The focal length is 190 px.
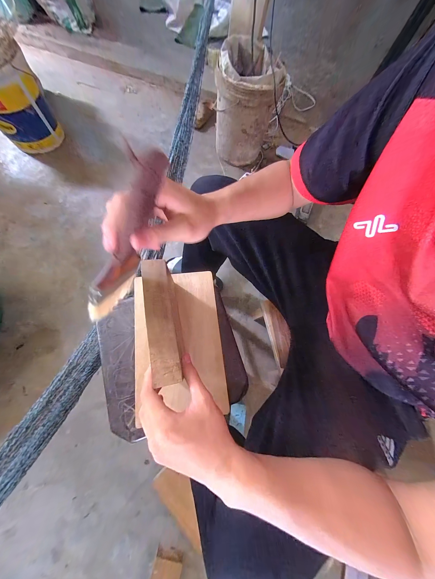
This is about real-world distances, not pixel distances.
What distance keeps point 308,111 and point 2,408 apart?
88.26 inches

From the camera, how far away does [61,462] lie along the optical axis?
0.642 m

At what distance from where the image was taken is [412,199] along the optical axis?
19.4cm

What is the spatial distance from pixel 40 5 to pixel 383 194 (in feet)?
8.190

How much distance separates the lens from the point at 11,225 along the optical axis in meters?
0.859

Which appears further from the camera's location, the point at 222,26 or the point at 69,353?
the point at 222,26

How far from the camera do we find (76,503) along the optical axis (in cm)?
61.9

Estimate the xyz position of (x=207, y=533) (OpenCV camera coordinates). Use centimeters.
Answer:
(-1.5, 36.0, 27.3)

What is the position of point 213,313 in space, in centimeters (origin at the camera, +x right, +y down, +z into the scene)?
(-0.7, 4.9, 37.4)

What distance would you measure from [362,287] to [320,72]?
2.049 m

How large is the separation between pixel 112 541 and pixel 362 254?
107.8cm

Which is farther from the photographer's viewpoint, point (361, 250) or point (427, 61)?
point (361, 250)

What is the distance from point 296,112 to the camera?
4.030 ft

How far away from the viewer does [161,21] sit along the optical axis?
1.425 m

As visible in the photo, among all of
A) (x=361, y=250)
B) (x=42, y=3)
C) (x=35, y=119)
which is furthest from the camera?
(x=42, y=3)

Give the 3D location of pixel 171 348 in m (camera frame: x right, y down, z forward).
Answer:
(-0.060, 0.077, 0.243)

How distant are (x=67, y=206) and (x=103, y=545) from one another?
1.360 m

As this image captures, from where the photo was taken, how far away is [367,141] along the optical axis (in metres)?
0.207

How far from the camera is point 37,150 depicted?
1009 mm

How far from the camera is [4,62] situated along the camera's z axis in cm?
76.5

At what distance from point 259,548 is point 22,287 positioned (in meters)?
1.131

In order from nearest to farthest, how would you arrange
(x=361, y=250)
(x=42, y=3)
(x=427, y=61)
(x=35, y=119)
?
(x=427, y=61)
(x=361, y=250)
(x=35, y=119)
(x=42, y=3)
